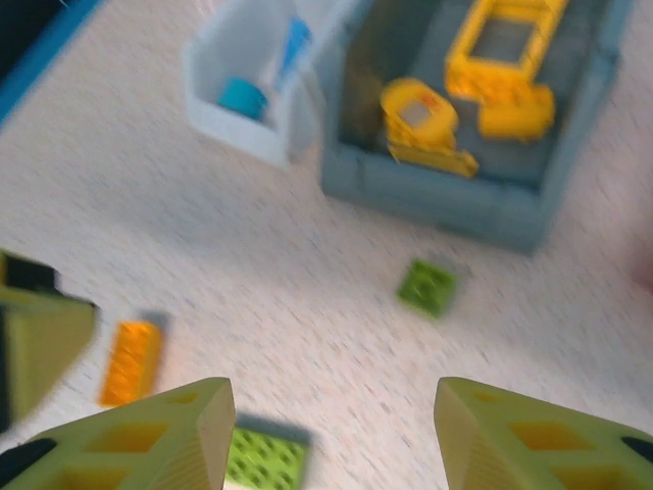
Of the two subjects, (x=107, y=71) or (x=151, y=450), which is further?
(x=107, y=71)

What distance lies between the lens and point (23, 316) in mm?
107

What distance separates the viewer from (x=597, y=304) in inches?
10.12

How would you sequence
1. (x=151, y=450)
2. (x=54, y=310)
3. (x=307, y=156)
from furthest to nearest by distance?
(x=307, y=156) > (x=54, y=310) > (x=151, y=450)

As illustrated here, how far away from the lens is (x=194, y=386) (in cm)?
8.4

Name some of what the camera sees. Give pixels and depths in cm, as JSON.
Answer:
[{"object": "white bin", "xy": [235, 128], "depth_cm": 34.1}]

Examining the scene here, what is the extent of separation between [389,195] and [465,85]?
132 millimetres

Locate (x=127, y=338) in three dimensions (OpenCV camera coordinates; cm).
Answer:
(-15.7, 7.0, 31.0)

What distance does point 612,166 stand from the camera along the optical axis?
28.9 cm

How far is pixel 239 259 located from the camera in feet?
1.101

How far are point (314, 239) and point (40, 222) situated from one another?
30.3 cm

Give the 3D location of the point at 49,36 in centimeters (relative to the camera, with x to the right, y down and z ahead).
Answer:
(-40.0, -30.6, 56.8)

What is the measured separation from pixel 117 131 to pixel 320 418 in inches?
14.70

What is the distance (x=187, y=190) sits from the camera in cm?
37.9

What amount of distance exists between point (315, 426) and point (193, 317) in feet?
0.433

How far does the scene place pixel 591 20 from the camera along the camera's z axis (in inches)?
12.51

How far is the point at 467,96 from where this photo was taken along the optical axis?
0.334 m

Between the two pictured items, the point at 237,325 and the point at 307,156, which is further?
the point at 307,156
